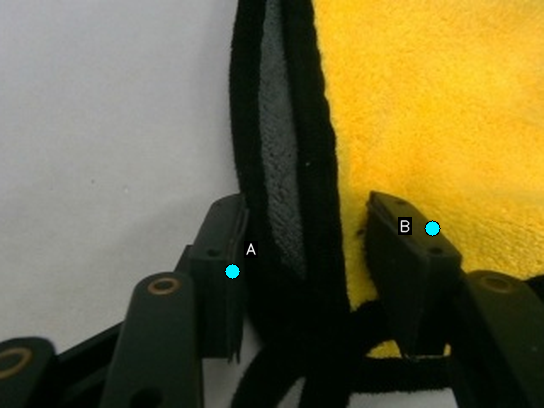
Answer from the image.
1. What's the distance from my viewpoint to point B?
approximately 7.7 cm
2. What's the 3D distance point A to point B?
approximately 4.2 cm
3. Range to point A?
approximately 7.0 cm
